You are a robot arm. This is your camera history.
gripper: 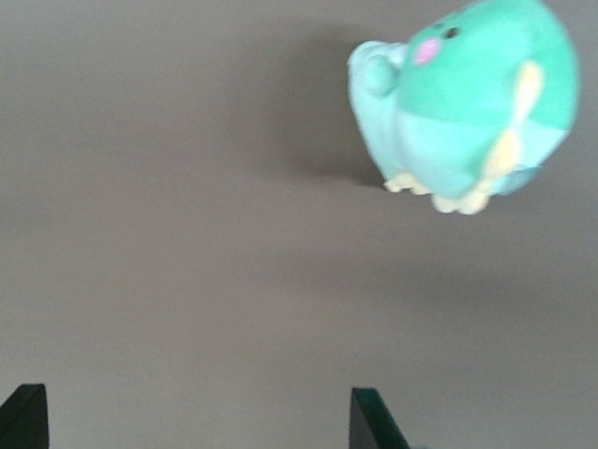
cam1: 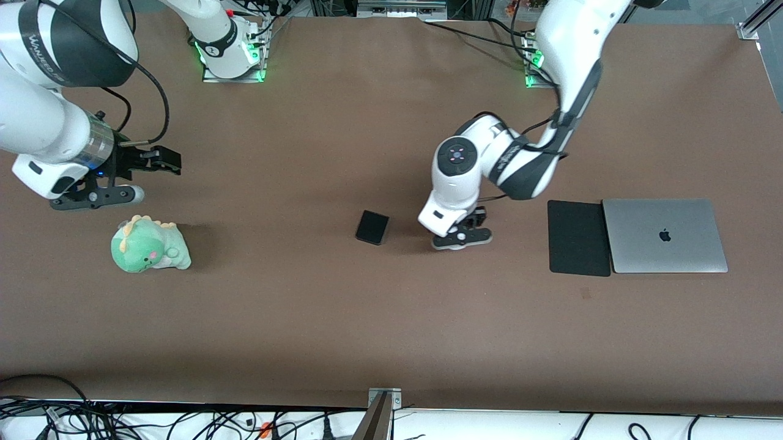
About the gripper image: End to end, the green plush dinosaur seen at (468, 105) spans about 168 mm.
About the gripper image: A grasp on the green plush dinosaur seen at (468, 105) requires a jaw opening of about 115 mm.
